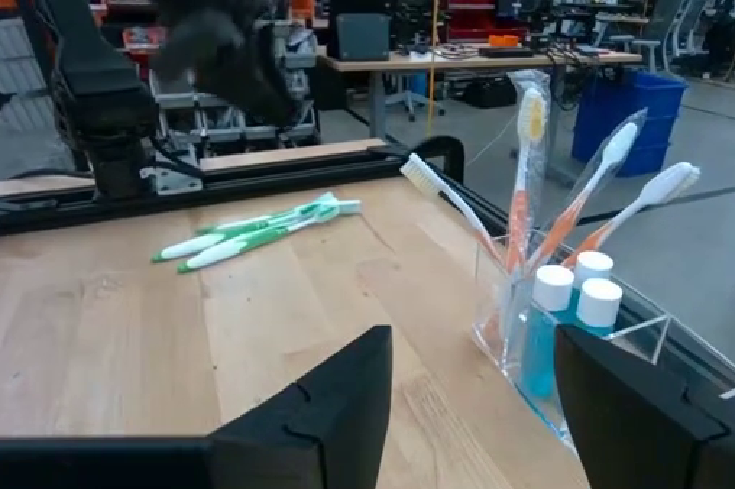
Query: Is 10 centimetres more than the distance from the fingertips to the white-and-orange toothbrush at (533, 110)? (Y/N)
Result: N
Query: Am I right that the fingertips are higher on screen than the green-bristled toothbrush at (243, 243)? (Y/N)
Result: N
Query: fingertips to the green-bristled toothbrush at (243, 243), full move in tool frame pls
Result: left: 20.3 centimetres / down: 9.7 centimetres / forward: 36.3 centimetres
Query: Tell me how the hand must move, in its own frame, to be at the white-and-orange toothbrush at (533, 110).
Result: right: 5.7 centimetres / up: 4.2 centimetres / forward: 21.6 centimetres
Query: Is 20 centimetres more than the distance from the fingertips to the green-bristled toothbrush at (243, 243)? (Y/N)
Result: N
